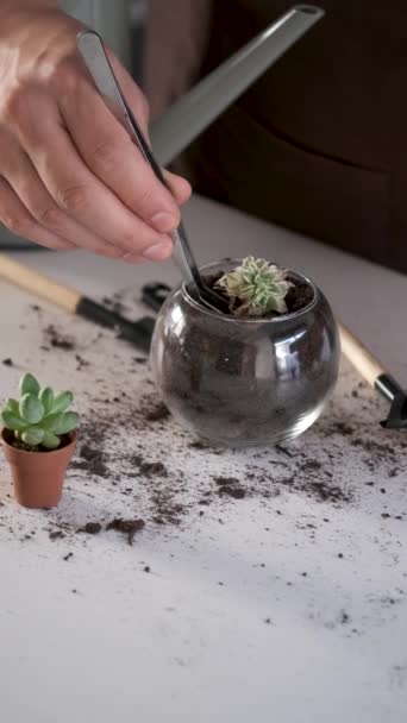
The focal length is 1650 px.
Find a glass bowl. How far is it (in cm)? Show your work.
Location: (245, 366)
Edges: (150, 359), (336, 371)
Size in the image = √((336 - 150)² + (371 - 359)²) = 186 px
Actual size ≈ 10.3 cm
Depth = focal length · actual size / size in the image = 1650 · 10.3 / 186 = 91.4 cm
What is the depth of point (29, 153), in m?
0.90
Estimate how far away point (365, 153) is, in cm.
112.9
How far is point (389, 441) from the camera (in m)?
0.97
